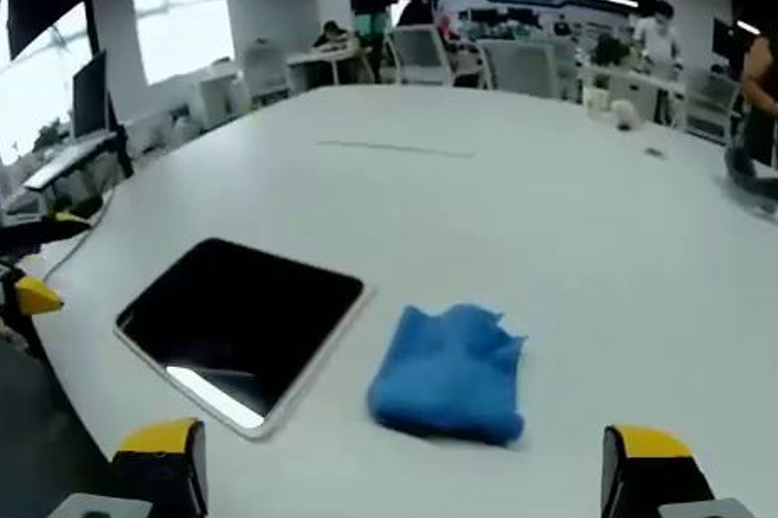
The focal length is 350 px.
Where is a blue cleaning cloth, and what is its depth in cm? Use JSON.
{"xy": [451, 374], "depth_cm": 20.4}
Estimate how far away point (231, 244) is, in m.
0.37
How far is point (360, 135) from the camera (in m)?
0.65
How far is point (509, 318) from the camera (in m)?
0.26
